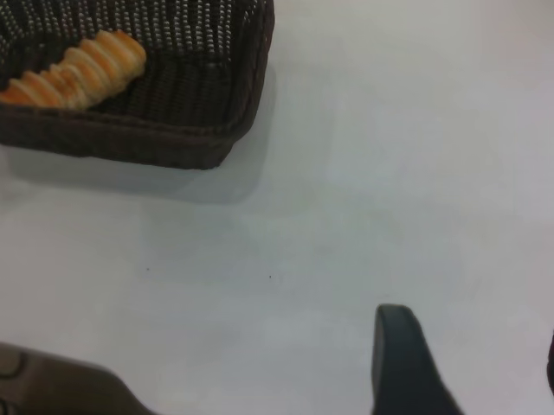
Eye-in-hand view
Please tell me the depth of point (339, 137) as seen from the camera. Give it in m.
0.538 m from the camera.
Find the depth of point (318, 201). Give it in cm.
Estimated at 49.9 cm.
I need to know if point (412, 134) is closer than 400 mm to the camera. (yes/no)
No.
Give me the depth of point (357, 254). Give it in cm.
Somewhere near 47.2 cm.
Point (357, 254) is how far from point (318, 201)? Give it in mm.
About 64 mm, straight-line.
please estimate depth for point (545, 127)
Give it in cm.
55.2 cm or so.
